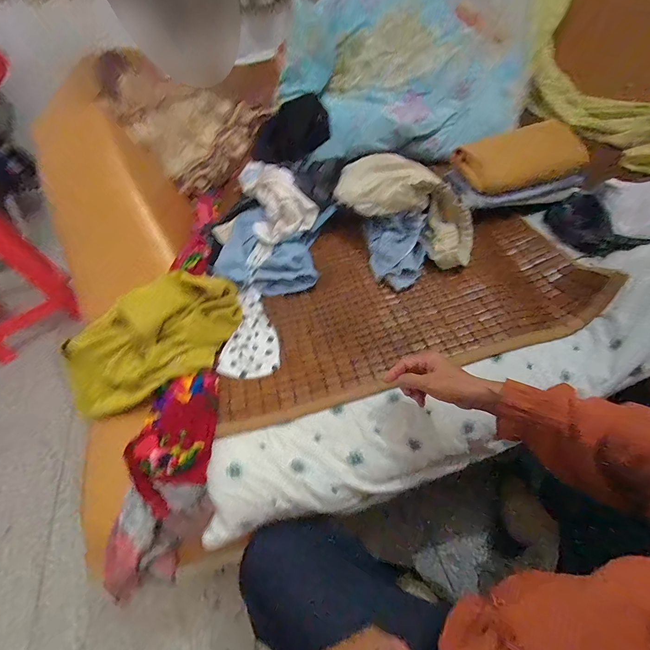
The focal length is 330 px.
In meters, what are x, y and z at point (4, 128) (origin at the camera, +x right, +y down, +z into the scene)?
(-1.542, -0.946, 1.621)

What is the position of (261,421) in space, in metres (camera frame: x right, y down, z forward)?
(-0.105, 0.159, 0.548)

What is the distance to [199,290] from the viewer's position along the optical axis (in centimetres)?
61.7

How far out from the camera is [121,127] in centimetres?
83.0

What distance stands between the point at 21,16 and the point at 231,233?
5.712 feet

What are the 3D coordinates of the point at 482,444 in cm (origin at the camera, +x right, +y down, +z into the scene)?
(25.8, 19.6, 54.5)

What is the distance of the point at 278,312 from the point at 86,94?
690mm

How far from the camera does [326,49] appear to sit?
3.293ft

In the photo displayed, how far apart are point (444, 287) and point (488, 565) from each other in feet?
2.042

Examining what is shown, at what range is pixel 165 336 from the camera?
2.013 ft

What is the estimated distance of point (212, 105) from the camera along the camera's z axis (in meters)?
1.175

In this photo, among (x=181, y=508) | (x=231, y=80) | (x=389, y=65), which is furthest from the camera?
(x=231, y=80)

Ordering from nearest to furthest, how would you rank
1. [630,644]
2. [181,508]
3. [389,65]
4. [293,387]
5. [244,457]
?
[630,644] < [181,508] < [244,457] < [293,387] < [389,65]

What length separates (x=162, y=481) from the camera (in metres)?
0.493

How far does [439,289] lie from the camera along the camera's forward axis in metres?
0.672

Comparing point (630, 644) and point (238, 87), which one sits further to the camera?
point (238, 87)

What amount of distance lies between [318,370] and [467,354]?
264 millimetres

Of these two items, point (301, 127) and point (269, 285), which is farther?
point (301, 127)

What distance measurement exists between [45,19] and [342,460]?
229.9 cm

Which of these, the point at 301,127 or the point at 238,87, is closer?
the point at 301,127

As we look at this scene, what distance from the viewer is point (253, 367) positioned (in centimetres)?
61.5

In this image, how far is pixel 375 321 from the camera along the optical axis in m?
0.654

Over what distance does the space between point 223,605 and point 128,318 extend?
664mm
